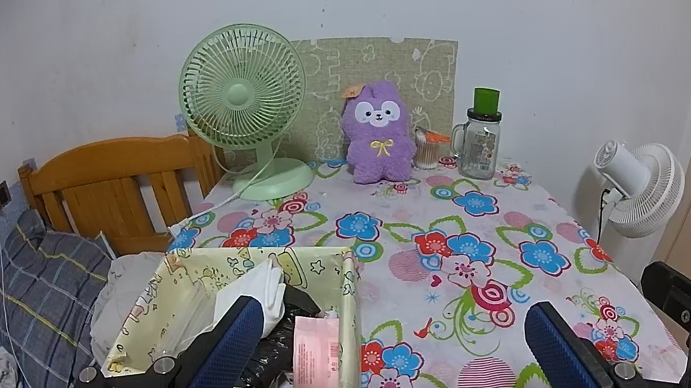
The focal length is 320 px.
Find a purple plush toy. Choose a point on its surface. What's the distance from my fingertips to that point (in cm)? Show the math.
Where the fingertips would meet: at (391, 291), depth ≈ 13.1 cm
Purple plush toy: at (376, 138), depth ≈ 60.2 cm
Ahead = object depth - fingertip depth = 60.2 - 13.1 = 47.1 cm
Right of the fingertips ≈ -2.9 cm
Down from the fingertips ≈ -17.2 cm
Total distance = √(ahead² + right² + down²) = √(47.1² + (-2.9)² + (-17.2)²) = 50.2 cm
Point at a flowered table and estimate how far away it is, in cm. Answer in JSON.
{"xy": [492, 312], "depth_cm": 34.0}
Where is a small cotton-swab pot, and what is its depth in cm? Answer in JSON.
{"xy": [428, 151], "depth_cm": 67.3}
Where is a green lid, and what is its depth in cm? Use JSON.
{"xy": [486, 100], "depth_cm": 57.8}
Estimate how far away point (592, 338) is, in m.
0.29
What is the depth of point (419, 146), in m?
0.67
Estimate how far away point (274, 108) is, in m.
0.47
